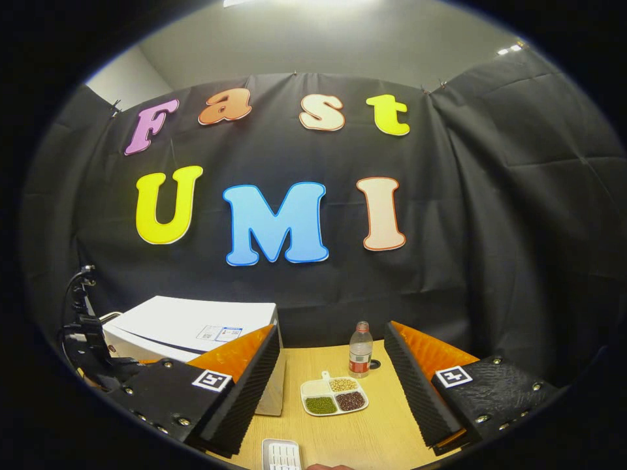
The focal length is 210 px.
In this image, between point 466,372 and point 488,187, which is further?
point 488,187

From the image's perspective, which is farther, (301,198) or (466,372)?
(301,198)

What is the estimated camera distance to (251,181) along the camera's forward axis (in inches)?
25.92

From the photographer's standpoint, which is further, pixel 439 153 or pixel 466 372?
pixel 439 153

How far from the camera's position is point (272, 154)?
0.668 metres

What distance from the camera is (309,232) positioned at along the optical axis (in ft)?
2.233

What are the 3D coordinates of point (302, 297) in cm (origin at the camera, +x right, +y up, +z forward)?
(-3.8, -23.5, 66.6)

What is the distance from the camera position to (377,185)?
711mm

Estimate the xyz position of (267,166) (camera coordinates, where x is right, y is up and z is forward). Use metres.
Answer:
(-0.159, 0.266, 0.666)

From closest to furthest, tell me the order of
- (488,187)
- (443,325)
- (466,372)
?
(466,372) < (488,187) < (443,325)

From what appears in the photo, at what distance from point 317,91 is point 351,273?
86.1 centimetres

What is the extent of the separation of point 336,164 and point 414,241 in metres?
0.427

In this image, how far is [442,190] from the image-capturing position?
0.704 m

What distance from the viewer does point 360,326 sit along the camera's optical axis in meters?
0.458

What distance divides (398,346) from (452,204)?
0.792 metres

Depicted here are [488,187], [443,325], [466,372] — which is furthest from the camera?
[443,325]

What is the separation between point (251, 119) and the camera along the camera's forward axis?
655mm

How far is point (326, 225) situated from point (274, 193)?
209 millimetres

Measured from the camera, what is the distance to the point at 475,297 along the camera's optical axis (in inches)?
22.97

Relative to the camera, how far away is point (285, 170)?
67.4 cm

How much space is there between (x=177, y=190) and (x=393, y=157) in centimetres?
81.4

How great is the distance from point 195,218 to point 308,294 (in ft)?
1.580

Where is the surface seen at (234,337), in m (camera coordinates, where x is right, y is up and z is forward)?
(-0.159, -0.225, 0.340)
